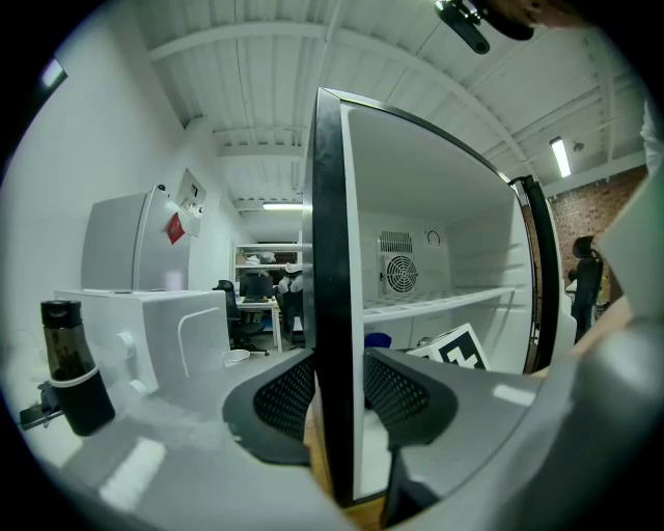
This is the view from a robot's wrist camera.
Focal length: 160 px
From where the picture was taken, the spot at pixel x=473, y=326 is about 299 millimetres away.
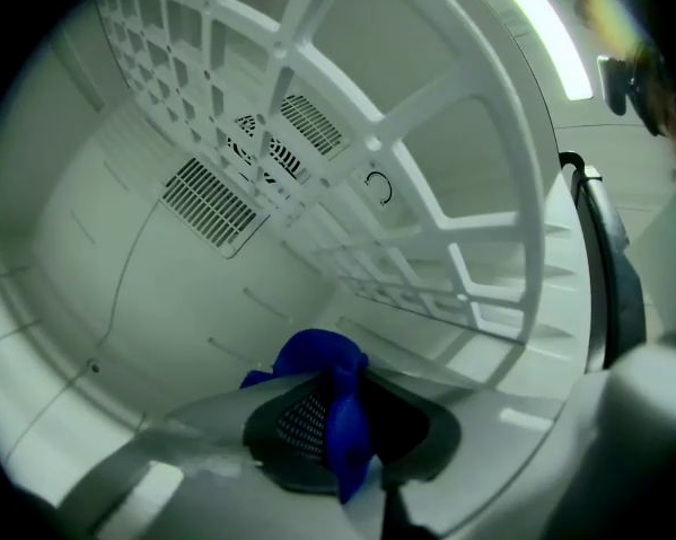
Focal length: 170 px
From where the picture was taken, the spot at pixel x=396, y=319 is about 125 millimetres away.
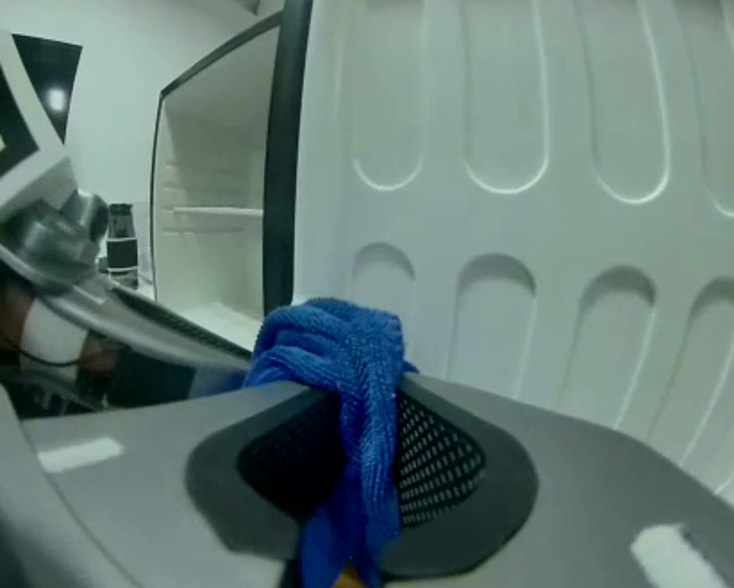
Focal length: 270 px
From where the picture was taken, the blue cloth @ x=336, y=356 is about 95 millimetres away.
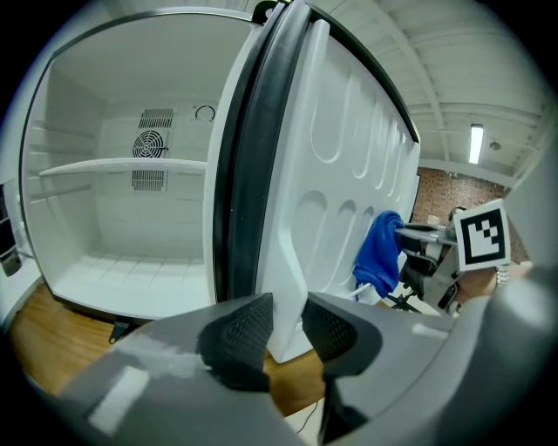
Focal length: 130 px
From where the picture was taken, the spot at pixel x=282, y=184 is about 89 millimetres away.
